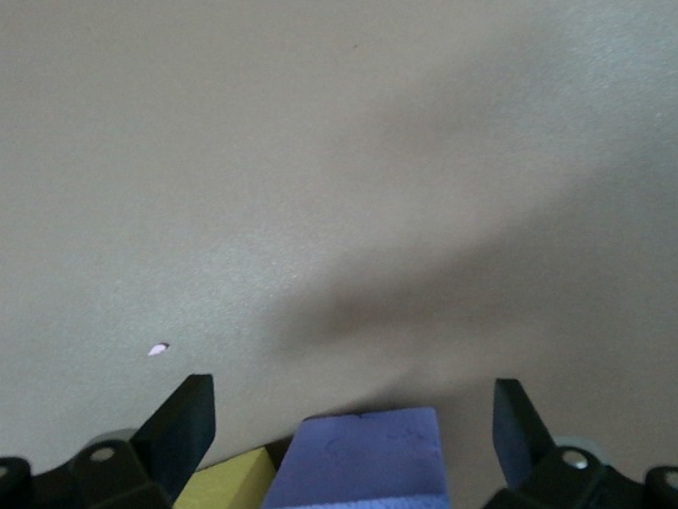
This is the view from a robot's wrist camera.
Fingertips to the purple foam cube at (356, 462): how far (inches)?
0.9 inches
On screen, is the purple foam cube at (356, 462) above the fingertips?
no
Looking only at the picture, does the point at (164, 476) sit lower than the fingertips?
yes
